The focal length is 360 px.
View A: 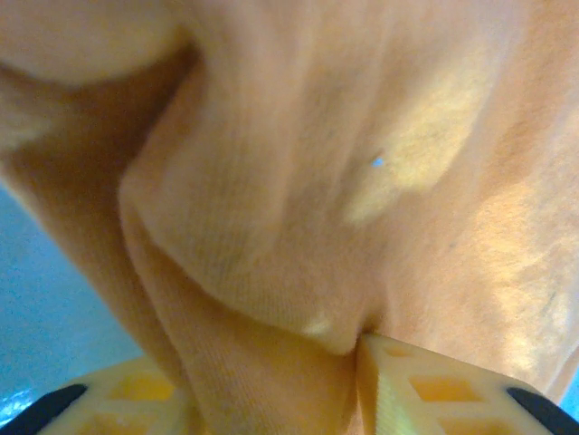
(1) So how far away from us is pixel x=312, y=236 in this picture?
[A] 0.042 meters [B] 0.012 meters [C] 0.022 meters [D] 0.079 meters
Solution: D
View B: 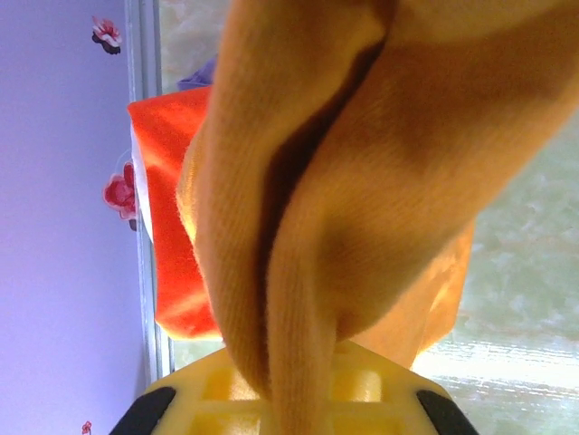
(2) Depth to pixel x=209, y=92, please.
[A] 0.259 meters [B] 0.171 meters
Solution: A
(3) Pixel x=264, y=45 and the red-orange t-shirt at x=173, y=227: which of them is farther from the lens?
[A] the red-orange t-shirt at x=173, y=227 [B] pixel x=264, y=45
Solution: A
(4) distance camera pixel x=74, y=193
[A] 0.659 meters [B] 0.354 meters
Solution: B
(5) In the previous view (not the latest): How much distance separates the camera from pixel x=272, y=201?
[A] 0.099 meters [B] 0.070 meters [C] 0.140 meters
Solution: B
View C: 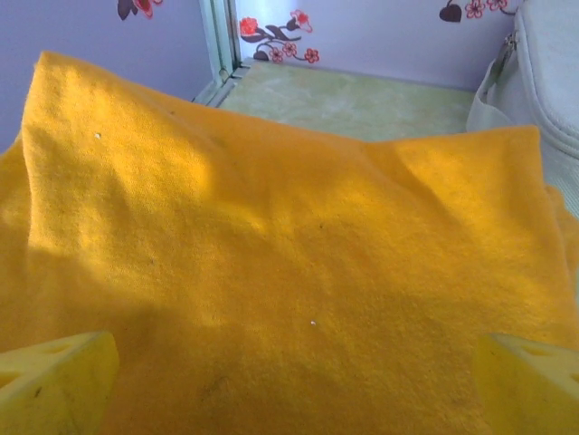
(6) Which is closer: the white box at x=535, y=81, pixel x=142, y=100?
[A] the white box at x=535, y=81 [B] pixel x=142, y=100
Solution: B
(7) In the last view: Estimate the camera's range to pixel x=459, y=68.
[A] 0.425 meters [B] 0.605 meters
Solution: A
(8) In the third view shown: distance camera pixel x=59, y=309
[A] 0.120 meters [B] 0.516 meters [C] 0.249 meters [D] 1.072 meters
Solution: A
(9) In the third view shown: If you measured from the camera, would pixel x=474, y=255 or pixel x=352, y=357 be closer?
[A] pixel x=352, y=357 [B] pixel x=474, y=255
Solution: A
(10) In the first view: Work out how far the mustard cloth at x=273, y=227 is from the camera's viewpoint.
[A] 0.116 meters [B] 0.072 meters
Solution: B
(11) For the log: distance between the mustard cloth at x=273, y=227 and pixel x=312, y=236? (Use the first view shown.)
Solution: 0.011 meters.
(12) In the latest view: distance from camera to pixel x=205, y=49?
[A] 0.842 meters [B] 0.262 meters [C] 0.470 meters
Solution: C
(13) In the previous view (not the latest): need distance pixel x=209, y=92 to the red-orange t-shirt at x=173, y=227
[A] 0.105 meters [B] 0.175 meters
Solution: A
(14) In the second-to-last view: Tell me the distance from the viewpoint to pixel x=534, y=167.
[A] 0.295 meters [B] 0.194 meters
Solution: A
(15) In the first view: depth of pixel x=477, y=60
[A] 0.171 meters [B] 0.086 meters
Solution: B
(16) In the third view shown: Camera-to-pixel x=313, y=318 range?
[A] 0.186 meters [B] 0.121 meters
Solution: B
